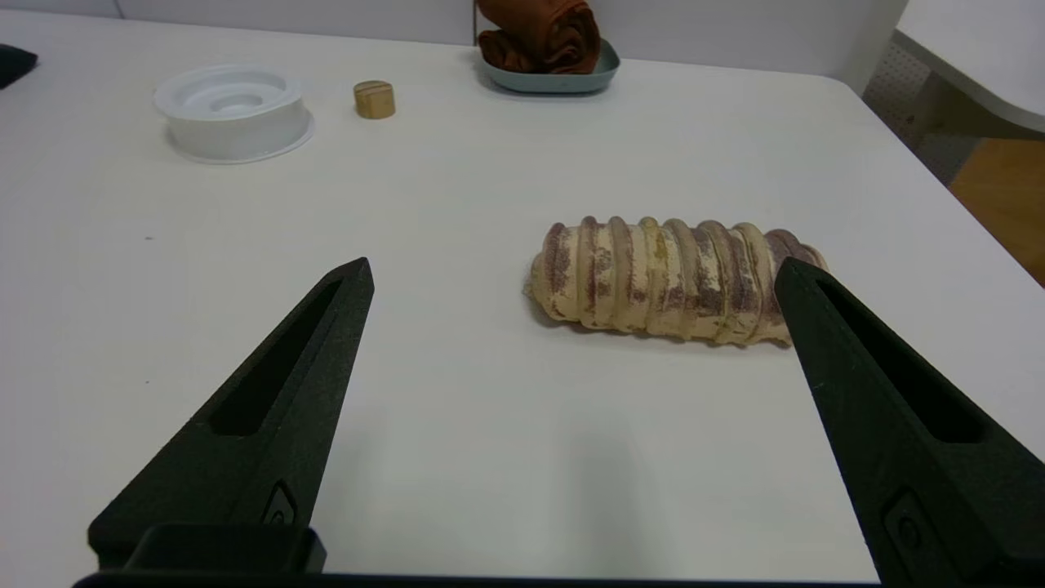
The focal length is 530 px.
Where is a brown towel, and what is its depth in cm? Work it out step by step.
Location: (545, 42)
Endpoints: (479, 36), (598, 36)
Size in the image = 598 - 479 = 119 px
Actual size ≈ 11.2 cm
Distance = focal length · actual size / size in the image = 530 · 11.2 / 119 = 49.9 cm
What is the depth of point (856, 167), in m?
0.421
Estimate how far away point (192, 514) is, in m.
0.061
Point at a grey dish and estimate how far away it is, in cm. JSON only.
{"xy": [524, 82], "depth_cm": 47.8}
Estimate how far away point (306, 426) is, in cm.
8.4
